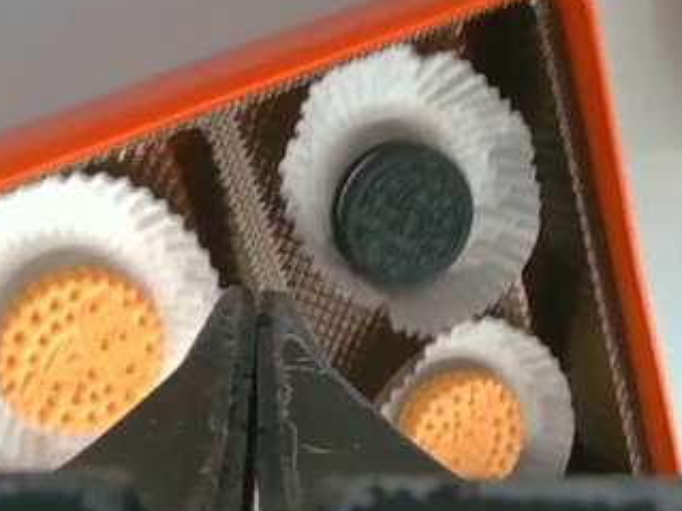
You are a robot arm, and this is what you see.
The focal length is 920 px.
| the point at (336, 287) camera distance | 28.2 cm |
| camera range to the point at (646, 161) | 35.1 cm |
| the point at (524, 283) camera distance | 32.1 cm |
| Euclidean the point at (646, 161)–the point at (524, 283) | 7.4 cm |
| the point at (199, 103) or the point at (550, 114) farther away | the point at (550, 114) |
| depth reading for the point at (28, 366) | 24.9 cm |
